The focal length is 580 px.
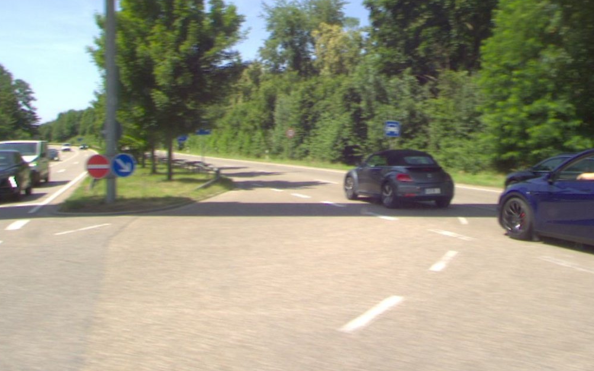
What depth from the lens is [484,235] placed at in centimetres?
1038

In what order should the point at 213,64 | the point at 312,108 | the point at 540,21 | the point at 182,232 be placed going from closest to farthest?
1. the point at 182,232
2. the point at 213,64
3. the point at 540,21
4. the point at 312,108

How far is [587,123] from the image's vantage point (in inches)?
1041

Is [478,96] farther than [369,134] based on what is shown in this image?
No

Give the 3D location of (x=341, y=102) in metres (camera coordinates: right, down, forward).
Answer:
(3.05, -5.44, 39.28)

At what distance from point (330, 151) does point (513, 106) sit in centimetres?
1961

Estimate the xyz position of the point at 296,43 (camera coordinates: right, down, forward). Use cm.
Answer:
(-6, -1852, 7788)

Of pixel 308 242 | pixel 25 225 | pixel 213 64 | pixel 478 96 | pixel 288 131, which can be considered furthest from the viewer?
pixel 288 131

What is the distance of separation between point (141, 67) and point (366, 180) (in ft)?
33.2

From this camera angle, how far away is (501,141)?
25.5m

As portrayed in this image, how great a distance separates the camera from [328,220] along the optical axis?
12.4m

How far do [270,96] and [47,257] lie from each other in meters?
52.2

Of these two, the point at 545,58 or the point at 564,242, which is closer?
the point at 564,242

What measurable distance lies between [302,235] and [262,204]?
586 centimetres

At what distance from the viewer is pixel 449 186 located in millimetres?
14273

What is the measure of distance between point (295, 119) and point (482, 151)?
24.8 metres

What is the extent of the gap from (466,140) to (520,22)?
7.74 meters

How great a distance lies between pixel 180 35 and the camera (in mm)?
21958

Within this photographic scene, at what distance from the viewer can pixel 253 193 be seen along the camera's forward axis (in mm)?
19735

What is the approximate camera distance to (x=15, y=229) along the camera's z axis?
435 inches

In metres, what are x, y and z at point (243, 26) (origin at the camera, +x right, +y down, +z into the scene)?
(-2.21, -6.35, 23.92)

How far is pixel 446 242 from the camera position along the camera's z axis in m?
9.63
